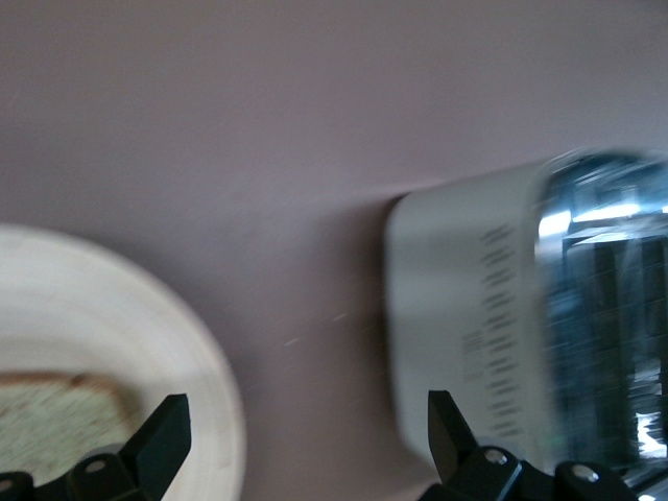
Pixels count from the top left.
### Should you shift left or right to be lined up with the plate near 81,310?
Left, I think.

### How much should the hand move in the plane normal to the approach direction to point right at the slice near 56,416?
Move the gripper 16.6 centimeters to the left and 5.5 centimeters down.

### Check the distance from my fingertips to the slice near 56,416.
Looks like 19.4 centimeters.

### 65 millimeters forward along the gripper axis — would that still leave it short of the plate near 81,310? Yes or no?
Yes

